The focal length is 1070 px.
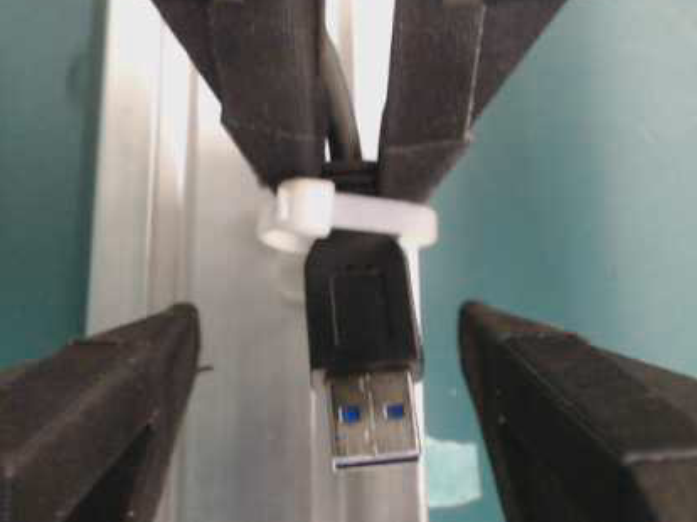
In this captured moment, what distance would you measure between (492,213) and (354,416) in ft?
0.301

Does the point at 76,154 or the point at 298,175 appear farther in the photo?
the point at 76,154

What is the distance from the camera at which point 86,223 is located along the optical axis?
0.744 feet

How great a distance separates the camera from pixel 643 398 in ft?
0.327

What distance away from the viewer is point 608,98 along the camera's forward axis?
0.234 m

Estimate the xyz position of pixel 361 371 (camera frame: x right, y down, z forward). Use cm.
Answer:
(0.2, 1.5, 14.6)

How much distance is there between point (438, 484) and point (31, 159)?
0.111 metres

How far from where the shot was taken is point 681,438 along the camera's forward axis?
8.8cm

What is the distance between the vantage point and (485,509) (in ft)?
0.672

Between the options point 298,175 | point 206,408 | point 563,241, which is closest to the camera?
point 298,175

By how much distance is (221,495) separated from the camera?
0.192 meters

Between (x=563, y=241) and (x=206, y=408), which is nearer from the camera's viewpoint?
(x=206, y=408)

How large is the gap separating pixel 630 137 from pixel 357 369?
0.112 meters

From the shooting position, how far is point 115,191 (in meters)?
0.205

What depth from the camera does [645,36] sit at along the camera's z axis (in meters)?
0.239

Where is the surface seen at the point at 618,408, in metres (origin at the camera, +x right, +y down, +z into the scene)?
(0.025, 0.013, 0.098)

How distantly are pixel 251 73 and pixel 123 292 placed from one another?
0.086 meters

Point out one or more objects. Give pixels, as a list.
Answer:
- white ring [342, 218]
